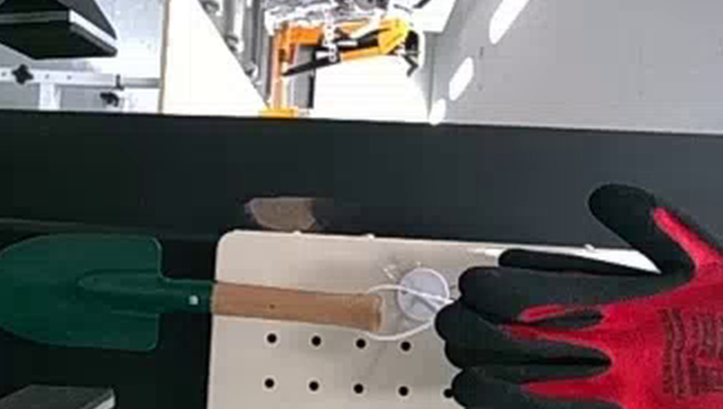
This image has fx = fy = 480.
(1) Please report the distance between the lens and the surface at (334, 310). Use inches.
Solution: Approximately 10 inches.
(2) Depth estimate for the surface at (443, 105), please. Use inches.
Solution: Approximately 199 inches.
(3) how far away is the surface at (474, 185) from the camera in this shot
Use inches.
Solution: Approximately 14 inches.
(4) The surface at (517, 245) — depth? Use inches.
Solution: Approximately 14 inches.
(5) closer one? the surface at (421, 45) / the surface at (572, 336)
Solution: The surface at (572, 336).
